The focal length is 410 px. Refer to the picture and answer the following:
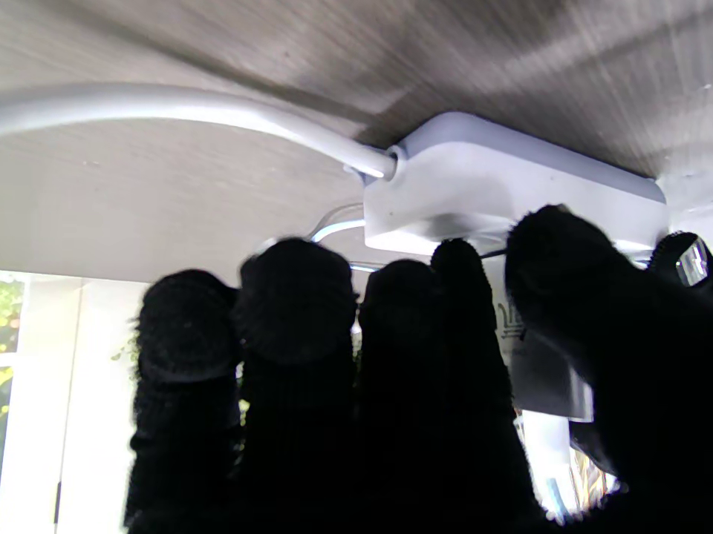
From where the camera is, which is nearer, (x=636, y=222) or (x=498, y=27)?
(x=498, y=27)

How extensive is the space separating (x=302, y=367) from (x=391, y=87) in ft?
0.202

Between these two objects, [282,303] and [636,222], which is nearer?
[282,303]

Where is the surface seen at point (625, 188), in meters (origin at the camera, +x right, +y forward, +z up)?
(0.089, 0.134, 0.026)

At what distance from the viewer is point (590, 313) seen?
67 mm

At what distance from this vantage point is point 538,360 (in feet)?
0.415

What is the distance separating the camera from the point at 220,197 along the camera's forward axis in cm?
17.2

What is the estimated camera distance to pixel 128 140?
11.8cm

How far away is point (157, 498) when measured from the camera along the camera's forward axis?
0.253 ft

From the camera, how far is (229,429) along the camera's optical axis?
0.282 feet

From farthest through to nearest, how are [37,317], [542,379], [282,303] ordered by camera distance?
[37,317] > [542,379] > [282,303]

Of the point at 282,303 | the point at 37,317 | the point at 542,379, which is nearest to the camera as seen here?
the point at 282,303

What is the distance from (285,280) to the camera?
2.74 inches

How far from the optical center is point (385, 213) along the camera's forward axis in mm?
112

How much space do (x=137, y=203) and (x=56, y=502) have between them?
0.383 m

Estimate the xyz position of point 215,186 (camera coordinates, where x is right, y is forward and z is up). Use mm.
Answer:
(-55, 158, 32)

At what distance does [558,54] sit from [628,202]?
0.262 feet

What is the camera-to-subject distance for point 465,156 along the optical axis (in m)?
0.101

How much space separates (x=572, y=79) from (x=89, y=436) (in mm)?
501

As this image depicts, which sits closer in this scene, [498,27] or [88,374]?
[498,27]

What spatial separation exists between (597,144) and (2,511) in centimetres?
51.7

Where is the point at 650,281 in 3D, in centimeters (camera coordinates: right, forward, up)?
(4.7, 6.5, -0.2)

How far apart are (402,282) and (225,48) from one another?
0.057 metres
